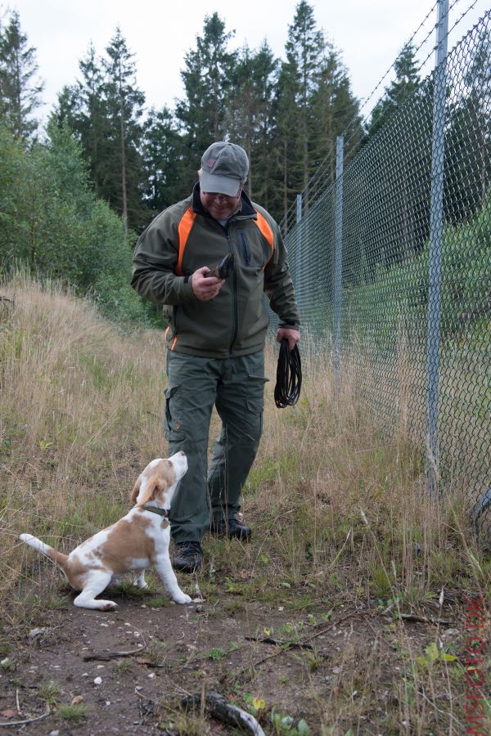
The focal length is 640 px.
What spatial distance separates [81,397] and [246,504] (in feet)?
10.2

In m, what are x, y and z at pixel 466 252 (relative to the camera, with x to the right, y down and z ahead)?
(1.24, -0.65, 3.59)

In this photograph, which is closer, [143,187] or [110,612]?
[110,612]

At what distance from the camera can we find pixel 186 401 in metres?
3.88

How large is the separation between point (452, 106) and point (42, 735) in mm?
3681

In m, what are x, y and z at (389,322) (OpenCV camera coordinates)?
(1.14, -0.36, 5.11)

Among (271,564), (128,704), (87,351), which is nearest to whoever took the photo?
(128,704)

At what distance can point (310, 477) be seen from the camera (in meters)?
4.86

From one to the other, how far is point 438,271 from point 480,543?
63.8 inches

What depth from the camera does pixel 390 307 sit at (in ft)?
16.6

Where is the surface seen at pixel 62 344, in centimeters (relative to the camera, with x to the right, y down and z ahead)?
(-252, -32, 884)

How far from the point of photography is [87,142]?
3816 centimetres

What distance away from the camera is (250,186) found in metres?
33.0

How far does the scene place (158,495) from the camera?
3453mm

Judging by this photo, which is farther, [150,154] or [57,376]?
[150,154]

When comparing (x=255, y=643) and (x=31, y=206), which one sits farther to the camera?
(x=31, y=206)

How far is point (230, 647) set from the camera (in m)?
2.82

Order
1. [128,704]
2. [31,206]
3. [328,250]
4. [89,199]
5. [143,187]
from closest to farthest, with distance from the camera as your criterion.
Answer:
[128,704] → [328,250] → [31,206] → [89,199] → [143,187]

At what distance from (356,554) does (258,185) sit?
1274 inches

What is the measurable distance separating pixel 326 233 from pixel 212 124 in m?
33.1

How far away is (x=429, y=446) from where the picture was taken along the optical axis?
12.8 feet

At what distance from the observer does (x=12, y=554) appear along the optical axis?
3.55 m

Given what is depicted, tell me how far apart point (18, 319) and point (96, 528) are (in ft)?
18.2
